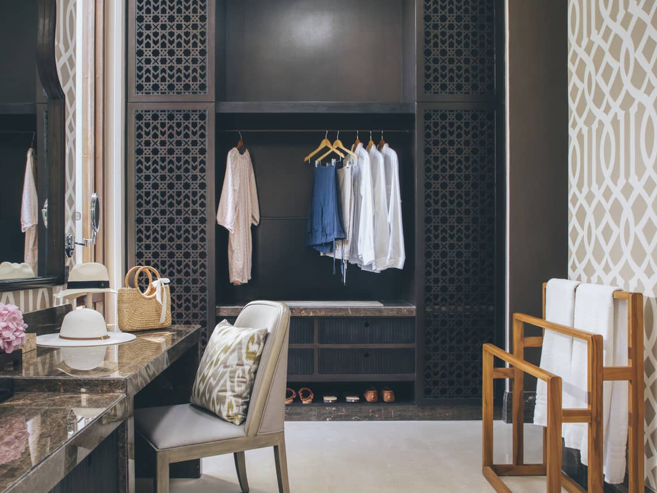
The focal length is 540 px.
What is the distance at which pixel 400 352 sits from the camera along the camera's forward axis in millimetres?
3507

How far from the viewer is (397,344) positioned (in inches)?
138

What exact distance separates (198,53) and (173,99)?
13.5 inches

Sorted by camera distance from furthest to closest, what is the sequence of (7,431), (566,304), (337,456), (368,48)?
(368,48)
(337,456)
(566,304)
(7,431)

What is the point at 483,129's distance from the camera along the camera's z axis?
355 cm

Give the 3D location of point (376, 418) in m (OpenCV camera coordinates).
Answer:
(0.31, 1.10, 3.43)

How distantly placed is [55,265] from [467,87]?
106 inches

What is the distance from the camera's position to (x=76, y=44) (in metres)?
2.64

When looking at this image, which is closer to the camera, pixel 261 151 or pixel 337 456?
pixel 337 456

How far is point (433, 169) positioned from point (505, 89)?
0.67 m

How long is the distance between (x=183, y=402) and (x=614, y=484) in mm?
1756

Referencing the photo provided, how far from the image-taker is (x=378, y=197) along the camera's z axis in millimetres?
3648

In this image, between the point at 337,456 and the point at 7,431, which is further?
the point at 337,456

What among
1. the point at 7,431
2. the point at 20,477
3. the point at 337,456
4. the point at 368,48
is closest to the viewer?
the point at 20,477

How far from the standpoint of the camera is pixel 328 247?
12.4 ft

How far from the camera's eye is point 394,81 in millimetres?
4136

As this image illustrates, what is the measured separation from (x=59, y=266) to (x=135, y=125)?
4.67 feet

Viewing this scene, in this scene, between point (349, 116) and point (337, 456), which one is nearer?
point (337, 456)

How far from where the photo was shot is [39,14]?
220cm

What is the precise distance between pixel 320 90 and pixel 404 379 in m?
2.23

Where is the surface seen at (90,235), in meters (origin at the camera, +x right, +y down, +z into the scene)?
(-1.26, -0.06, 2.81)

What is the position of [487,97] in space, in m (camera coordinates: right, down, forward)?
(1.04, -0.97, 3.53)

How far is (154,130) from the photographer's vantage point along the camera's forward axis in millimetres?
3496
